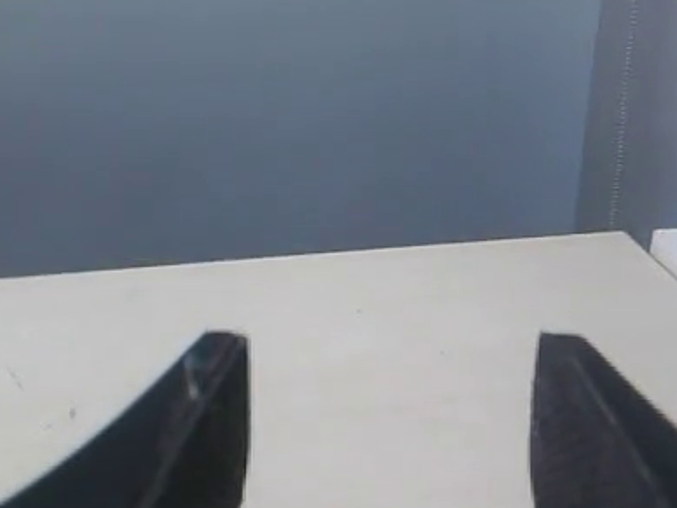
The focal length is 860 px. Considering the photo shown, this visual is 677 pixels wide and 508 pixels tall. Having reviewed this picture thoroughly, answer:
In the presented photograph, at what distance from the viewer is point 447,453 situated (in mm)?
499

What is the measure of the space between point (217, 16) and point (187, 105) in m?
0.097

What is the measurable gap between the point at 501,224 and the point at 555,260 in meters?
0.342

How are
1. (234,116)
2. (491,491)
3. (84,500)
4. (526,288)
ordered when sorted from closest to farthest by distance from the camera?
(84,500), (491,491), (526,288), (234,116)

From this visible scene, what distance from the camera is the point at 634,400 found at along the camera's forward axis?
9.8 cm

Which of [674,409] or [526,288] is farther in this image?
[526,288]

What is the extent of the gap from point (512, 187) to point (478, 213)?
0.168ft

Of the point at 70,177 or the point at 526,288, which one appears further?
the point at 70,177

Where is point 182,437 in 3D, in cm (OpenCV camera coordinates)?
(-1.5, 1.8, 9.0)

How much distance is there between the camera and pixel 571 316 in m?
0.628

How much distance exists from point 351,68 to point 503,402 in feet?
1.556

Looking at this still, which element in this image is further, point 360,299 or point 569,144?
point 569,144

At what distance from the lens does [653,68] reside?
98.3 centimetres

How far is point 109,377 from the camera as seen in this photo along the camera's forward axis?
0.569m

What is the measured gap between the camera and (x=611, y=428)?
0.091m

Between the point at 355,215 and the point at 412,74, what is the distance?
0.175m

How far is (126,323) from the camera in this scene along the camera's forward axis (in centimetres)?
62.5

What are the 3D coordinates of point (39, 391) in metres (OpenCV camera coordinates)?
(-0.182, 0.083, 0.559)

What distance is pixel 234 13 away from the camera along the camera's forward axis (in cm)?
85.2

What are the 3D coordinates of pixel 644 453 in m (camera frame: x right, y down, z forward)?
(0.030, 0.020, 0.087)

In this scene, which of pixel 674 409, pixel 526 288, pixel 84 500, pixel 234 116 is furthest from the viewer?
pixel 234 116

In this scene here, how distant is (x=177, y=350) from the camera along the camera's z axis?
0.596 m

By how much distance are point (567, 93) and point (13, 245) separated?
0.628 m
